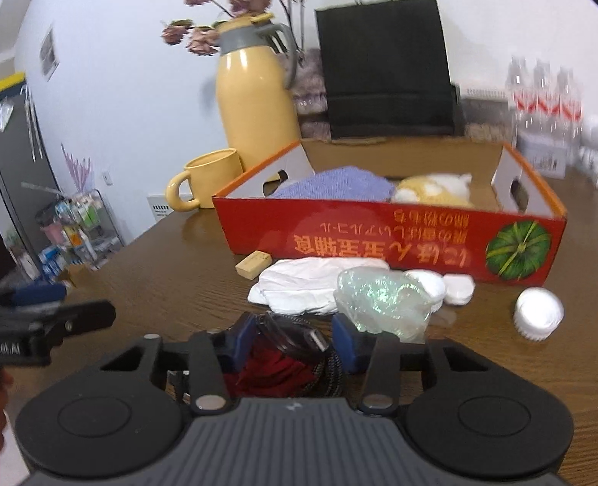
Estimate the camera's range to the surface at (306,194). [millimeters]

310 millimeters

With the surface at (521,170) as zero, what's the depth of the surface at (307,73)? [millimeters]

272 millimeters

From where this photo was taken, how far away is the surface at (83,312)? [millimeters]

133 millimeters

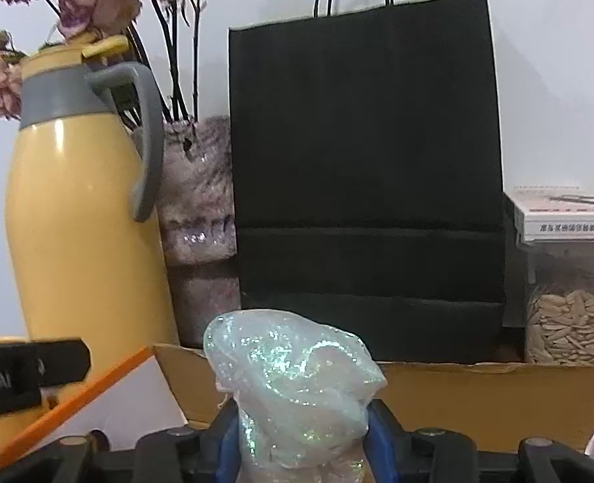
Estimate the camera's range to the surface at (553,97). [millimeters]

448 millimeters

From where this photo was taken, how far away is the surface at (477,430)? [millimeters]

283 millimeters

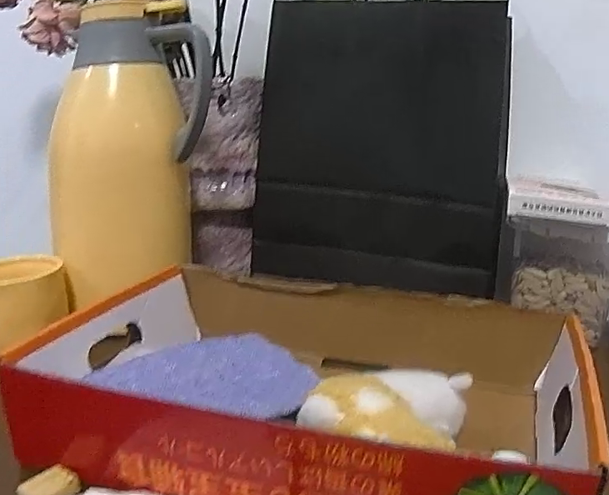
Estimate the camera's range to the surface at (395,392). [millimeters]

337 millimeters

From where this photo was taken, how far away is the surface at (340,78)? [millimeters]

619 millimeters

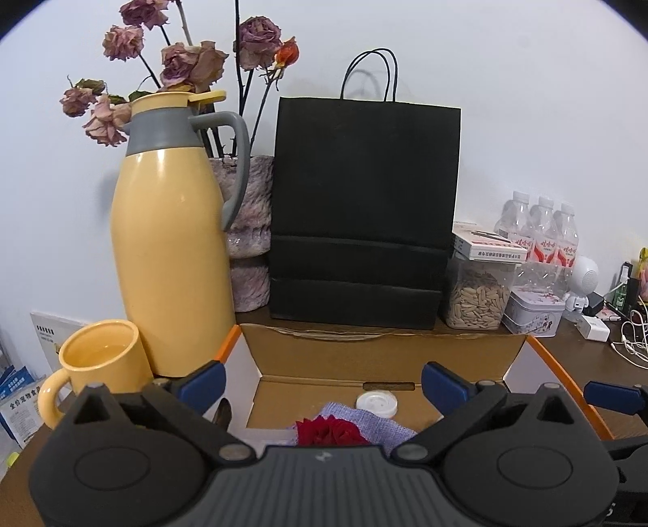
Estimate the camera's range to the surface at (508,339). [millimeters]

293 millimeters

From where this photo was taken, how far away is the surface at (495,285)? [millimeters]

409 millimeters

